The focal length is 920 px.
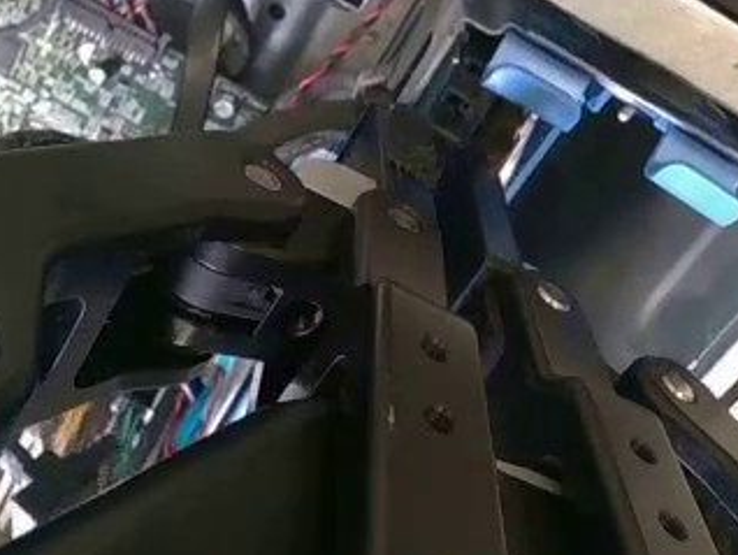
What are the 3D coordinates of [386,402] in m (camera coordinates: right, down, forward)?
(0.002, 0.011, 0.081)

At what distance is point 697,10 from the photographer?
0.124m

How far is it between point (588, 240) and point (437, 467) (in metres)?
0.170

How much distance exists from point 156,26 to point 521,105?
170mm

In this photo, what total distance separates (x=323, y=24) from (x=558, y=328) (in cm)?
19.9

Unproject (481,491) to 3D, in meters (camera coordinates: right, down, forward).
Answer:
(0.009, 0.018, 0.078)

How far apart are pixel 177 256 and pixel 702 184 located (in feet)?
0.288

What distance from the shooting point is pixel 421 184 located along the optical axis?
13.4cm

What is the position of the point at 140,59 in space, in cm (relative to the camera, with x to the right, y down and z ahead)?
(-7.2, -6.9, 28.9)

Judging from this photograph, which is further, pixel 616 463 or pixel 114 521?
pixel 616 463

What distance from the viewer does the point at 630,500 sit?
84 millimetres

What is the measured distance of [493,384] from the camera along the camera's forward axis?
117 millimetres

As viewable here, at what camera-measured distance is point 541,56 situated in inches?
5.71

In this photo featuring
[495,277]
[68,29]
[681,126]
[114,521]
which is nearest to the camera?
[114,521]

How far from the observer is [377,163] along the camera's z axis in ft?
0.433

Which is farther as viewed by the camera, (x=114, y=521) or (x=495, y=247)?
(x=495, y=247)

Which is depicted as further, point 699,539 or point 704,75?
point 704,75

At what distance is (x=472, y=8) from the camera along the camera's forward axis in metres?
0.145

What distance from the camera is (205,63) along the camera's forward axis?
20.2 cm

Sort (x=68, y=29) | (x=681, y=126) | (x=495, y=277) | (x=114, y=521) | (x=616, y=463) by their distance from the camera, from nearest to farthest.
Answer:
(x=114, y=521), (x=616, y=463), (x=495, y=277), (x=681, y=126), (x=68, y=29)

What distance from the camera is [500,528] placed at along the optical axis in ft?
0.247

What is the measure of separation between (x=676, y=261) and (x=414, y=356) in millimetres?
124
